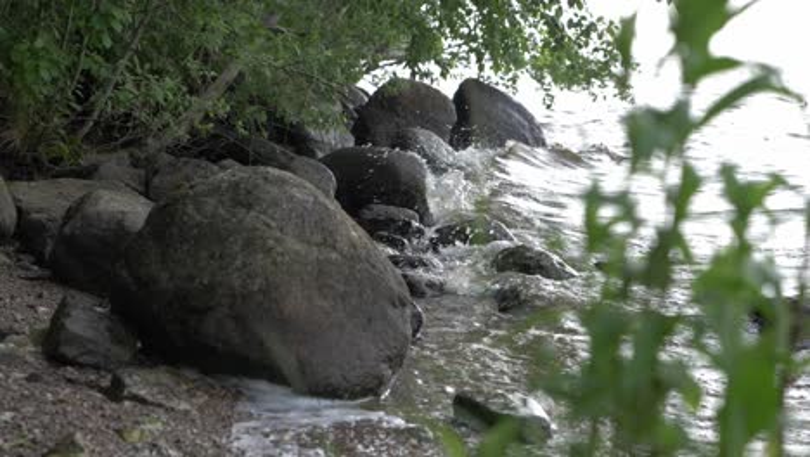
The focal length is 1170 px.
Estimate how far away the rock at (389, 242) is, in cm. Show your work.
Edges: (372, 234), (407, 248)
Actual span ~ 33.4 cm
Span in the image = sqrt((407 - 372)**2 + (248 - 234)**2) = 38 px
Distance from the camera = focal length * actual span / span in the image = 1170 * 33.4 / 38 = 1028.4 cm
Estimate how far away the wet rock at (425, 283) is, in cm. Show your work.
Edges: (402, 276), (445, 288)
Actual span ~ 33.6 cm
Span in the image = sqrt((445 - 402)**2 + (288 - 276)**2) = 45 px
Distance from the camera = focal length * actual span / span in the image = 1170 * 33.6 / 45 = 873.6 cm
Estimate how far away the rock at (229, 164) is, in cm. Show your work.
Edges: (218, 166), (240, 163)
Actual span ~ 19.5 cm
Span in the image = sqrt((240 - 218)**2 + (166 - 163)**2) = 22 px
Distance from the camera = focal length * actual span / span in the image = 1170 * 19.5 / 22 = 1037.0 cm
